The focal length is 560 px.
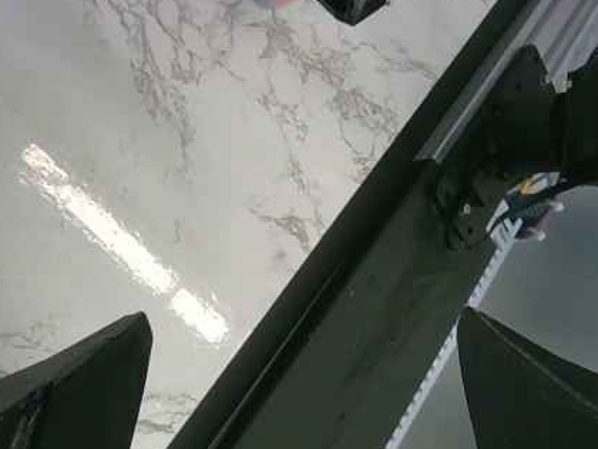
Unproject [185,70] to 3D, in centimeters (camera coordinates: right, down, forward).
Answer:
(-6.3, -8.6, 31.8)

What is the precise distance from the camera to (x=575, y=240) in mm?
576

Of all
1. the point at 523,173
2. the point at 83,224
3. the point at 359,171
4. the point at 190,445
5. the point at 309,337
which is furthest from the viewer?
the point at 523,173

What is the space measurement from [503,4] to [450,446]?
394 mm

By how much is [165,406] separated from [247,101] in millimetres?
185

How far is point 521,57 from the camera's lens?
1.652 ft

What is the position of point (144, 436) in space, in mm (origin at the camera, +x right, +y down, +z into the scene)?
(-85, 117, 301)

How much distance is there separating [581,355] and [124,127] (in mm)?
528

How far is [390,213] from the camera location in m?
0.418

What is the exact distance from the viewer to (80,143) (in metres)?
0.283

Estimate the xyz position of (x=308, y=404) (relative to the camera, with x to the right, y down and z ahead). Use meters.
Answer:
(0.006, 0.119, 0.365)

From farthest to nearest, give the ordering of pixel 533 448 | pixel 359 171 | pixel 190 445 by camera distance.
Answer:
pixel 359 171, pixel 190 445, pixel 533 448

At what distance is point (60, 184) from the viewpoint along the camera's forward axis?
27.7 cm

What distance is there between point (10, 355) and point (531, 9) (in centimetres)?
52.4

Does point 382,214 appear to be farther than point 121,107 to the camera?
Yes

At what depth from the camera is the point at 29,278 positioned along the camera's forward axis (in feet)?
0.878

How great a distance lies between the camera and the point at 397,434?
0.415 m

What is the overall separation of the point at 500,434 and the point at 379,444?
0.315 meters

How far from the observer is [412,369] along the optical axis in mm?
424

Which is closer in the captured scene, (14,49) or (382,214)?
(14,49)

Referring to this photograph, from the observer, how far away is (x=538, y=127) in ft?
1.416

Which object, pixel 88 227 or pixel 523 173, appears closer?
pixel 88 227

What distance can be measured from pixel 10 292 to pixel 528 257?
1.439 ft
